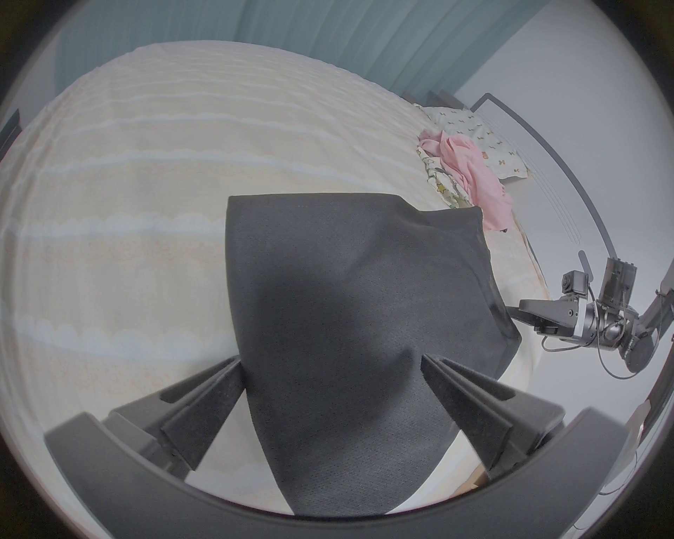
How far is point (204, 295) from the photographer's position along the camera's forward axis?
0.292 ft

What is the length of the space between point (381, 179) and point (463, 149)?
254 millimetres

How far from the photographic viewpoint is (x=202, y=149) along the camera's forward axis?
0.403 feet

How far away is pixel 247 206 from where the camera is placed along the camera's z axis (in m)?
0.12

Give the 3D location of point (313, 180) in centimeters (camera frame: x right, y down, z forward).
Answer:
(-2.1, -8.5, 16.2)

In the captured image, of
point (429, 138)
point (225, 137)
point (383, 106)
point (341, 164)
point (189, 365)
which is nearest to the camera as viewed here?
point (189, 365)

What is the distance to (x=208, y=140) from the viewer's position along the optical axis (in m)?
0.13

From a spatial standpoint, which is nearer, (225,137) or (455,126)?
(225,137)

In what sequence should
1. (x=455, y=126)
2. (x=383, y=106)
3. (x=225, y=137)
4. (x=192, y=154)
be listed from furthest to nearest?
(x=455, y=126) > (x=383, y=106) > (x=225, y=137) > (x=192, y=154)

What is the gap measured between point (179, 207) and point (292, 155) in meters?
0.12

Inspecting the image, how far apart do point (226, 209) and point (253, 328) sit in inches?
3.35

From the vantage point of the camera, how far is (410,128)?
1.467 feet

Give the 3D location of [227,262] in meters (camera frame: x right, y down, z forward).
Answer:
(-0.066, -0.004, 0.101)

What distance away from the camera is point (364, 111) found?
34.0cm

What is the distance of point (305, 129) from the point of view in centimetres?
19.6

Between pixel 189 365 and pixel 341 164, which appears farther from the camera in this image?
pixel 341 164

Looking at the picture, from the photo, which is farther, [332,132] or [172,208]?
[332,132]

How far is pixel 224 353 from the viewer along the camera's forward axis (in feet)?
0.27

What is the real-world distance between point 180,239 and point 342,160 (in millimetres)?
186

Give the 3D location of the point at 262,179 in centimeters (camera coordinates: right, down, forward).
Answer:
(-6.1, -7.5, 13.7)

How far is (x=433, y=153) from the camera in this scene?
0.34 meters

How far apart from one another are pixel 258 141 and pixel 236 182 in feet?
0.22

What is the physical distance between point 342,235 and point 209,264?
3.48 inches
